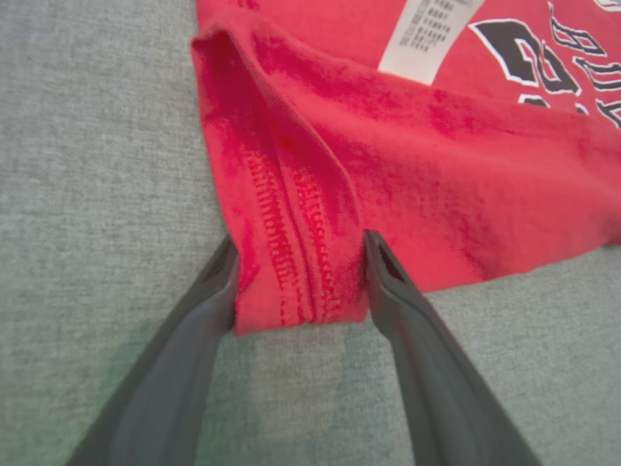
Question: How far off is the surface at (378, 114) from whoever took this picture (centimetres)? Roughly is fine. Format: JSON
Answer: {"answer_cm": 12}

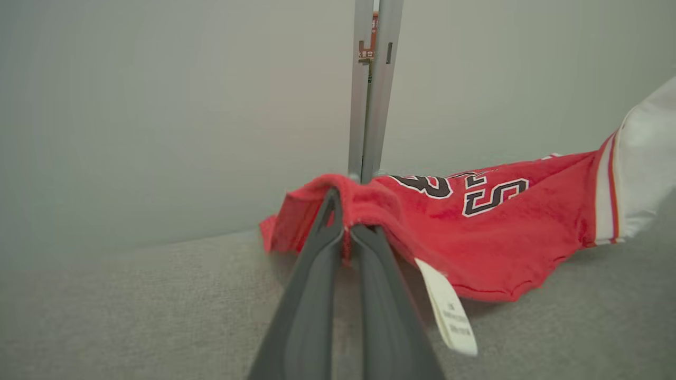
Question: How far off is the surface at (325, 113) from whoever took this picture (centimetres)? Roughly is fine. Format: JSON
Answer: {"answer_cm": 47}

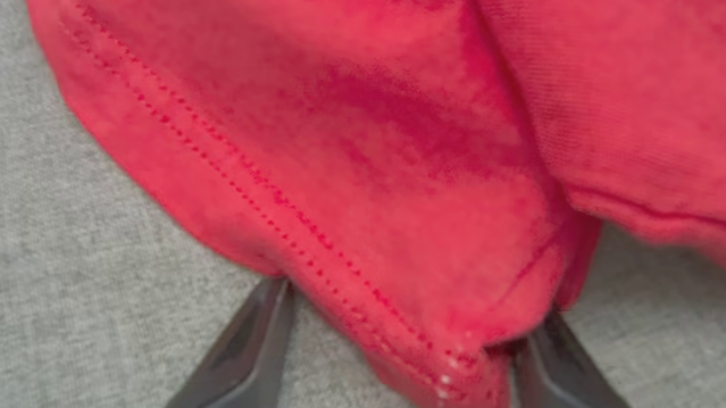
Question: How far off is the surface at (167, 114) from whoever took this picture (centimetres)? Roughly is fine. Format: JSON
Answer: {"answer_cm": 11}

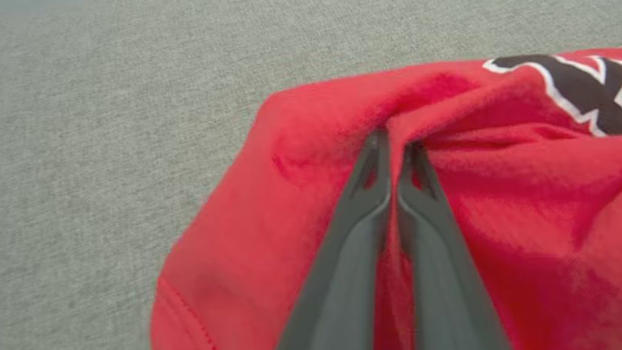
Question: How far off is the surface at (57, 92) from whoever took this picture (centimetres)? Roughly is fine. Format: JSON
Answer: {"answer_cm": 21}

